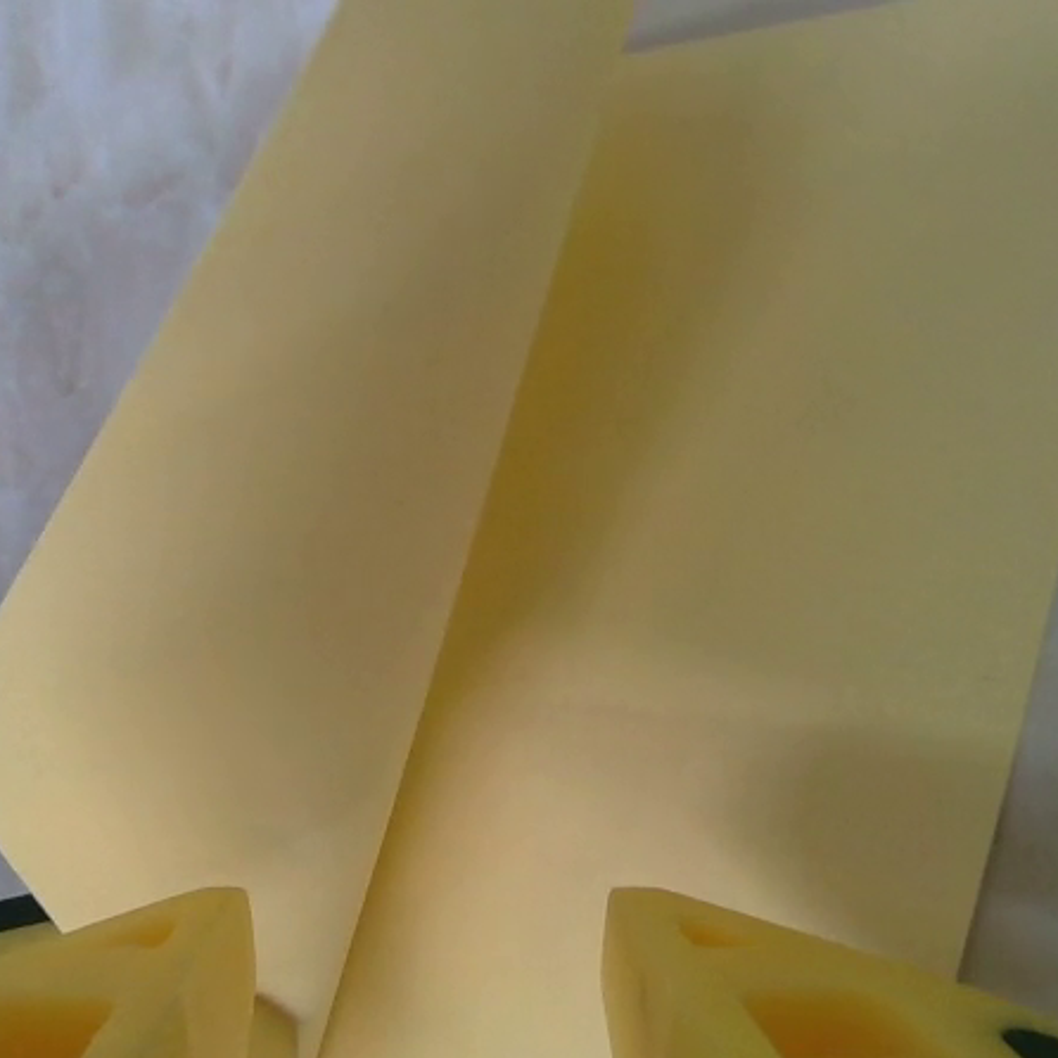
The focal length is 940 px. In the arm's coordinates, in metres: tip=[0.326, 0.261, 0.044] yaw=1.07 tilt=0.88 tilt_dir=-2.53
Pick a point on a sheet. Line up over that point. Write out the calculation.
Sheet: at (663, 594)
Where the gripper would land: (636, 839)
Error right in the picture ≈ 0.003 m
Error up in the picture ≈ 0.031 m
Picture right, in the arm's axes = (cos(yaw), sin(yaw)) = (cos(1.07), sin(1.07)) = (0.480, 0.877)
Picture up, in the arm's axes = (-sin(yaw), cos(yaw)) = (-0.877, 0.480)
Move = error right × picture right + error up × picture up = 0.003 × (0.480, 0.877) + 0.031 × (-0.877, 0.480) = (-0.026, 0.018) m
New position = tip + move = (0.326, 0.261) + (-0.026, 0.018) = (0.300, 0.279) m
Length of the move = √((-0.026)² + 0.018²) = 0.032 m
Lined up already (within 0.02 m)? 0.032 ≥ 0.02, so no
